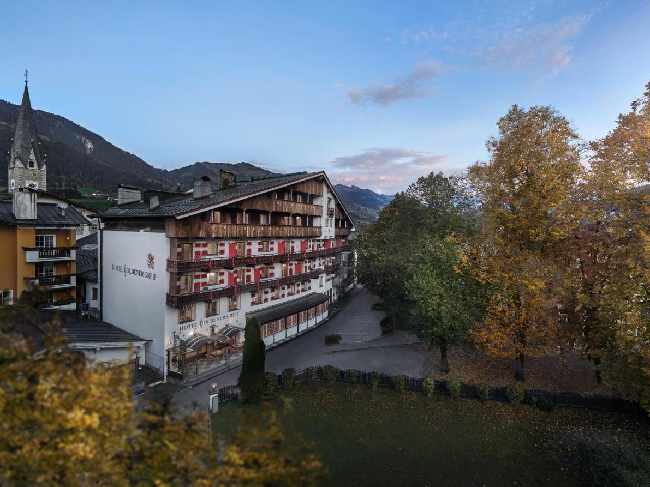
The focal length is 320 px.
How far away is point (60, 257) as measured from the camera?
29412 millimetres

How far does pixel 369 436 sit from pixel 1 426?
50.1 ft

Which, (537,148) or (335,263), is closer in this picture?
(537,148)

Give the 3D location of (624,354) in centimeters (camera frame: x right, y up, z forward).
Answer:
(1442, -534, 1520)

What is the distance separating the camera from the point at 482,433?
16.6 meters

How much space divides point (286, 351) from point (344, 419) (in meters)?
12.4

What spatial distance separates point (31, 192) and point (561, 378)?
141 feet

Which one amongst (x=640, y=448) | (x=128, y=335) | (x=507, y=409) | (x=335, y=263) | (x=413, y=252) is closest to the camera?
(x=640, y=448)

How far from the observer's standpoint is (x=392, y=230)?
139ft

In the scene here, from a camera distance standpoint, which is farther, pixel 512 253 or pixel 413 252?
pixel 413 252

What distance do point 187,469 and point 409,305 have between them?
30.6 m

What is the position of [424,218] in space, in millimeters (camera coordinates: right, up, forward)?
(11938, 2976, 38254)

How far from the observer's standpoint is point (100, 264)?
28.5 meters

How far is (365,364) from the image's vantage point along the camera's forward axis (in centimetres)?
2604

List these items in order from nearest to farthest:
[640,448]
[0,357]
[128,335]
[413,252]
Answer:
[0,357], [640,448], [128,335], [413,252]

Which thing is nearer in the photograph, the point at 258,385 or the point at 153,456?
the point at 153,456

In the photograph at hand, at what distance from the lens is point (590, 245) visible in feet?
59.4

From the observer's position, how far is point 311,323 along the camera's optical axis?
36.7 meters

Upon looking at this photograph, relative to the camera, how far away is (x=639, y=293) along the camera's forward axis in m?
14.7

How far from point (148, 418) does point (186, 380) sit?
1998cm

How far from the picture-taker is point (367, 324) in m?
38.1

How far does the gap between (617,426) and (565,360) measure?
4.83m

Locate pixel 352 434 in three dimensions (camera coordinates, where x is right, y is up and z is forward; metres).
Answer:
(1.43, -9.74, 16.45)
